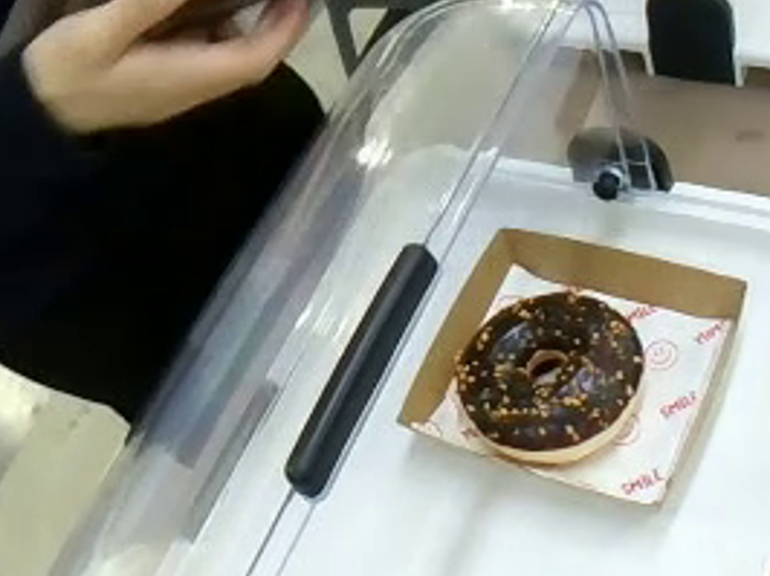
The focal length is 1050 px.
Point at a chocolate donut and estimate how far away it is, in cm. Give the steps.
Position in the image: (548, 377)
Edges: (455, 377), (641, 377)
Apparent size = 641 − 455 = 186 px
Actual size ≈ 9.2 cm
Distance from the camera = focal length × actual size / apparent size = 1050 × 9.2 / 186 = 51.9 cm
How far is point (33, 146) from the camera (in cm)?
43.1
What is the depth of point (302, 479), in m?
0.32
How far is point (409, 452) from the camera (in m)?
0.54
